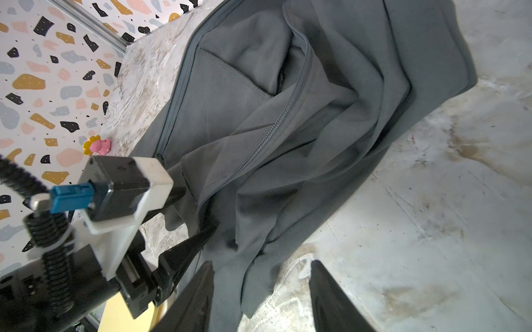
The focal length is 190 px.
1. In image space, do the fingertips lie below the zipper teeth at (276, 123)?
yes
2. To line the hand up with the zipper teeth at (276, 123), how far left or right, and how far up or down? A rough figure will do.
0.01 m to the right, 0.05 m up
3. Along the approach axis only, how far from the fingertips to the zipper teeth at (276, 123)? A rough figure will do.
roughly 0.09 m
